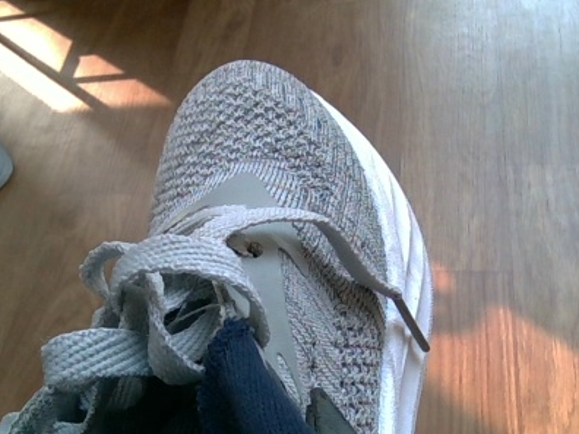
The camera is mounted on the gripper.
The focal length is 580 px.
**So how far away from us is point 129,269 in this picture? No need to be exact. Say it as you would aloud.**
Nine centimetres.

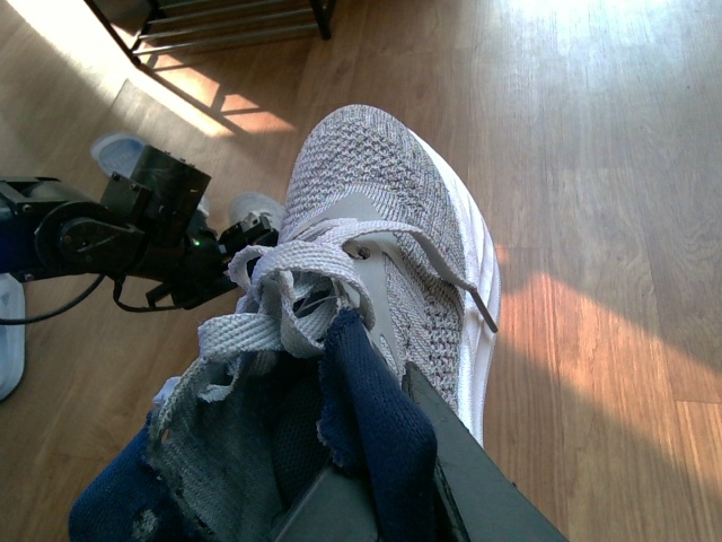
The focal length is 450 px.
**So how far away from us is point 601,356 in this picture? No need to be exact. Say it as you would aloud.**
Fifty-two centimetres.

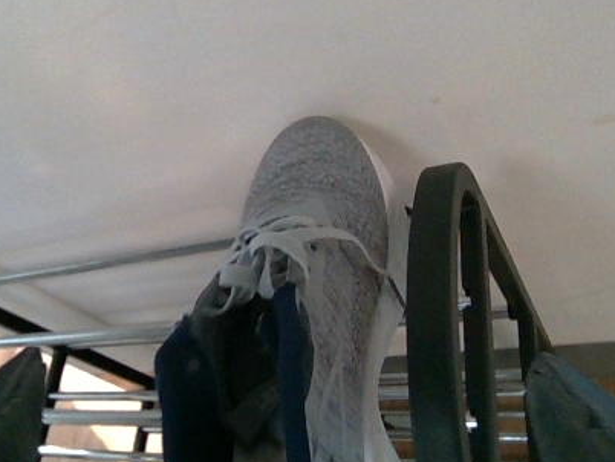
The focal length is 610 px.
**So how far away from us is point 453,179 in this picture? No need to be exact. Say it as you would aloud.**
Twenty-seven centimetres.

